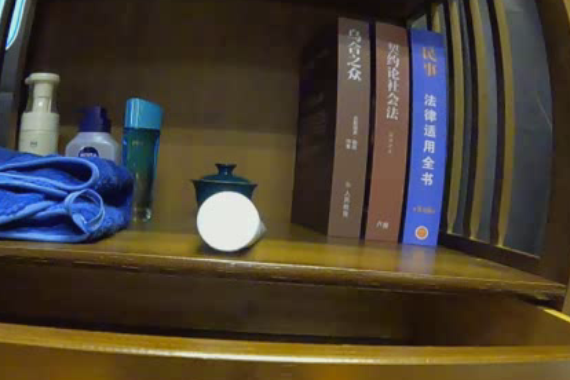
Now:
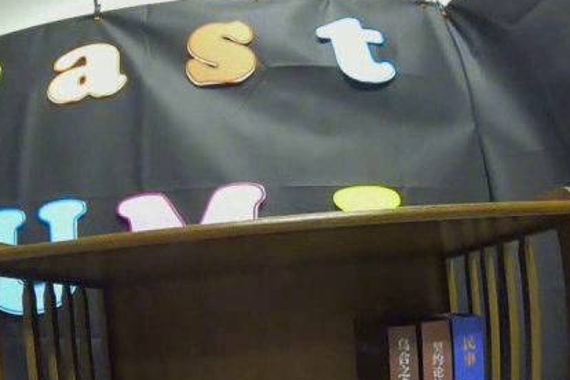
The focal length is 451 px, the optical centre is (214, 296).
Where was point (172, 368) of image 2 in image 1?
[92, 71]
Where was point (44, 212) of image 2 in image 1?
out of view
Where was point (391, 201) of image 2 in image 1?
hidden
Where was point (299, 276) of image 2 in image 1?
[250, 2]
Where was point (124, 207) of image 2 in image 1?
out of view
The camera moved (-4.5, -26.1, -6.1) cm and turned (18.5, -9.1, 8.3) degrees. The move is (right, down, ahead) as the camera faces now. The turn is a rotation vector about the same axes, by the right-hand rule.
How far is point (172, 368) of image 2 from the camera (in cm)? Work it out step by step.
Same point in image 1: (92, 71)
Lens distortion: too large to triangulate
Depth ≈ 69.2 cm
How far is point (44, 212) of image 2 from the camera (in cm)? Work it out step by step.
Same point in image 1: out of view, so can't triangulate
Depth ≈ 109.5 cm
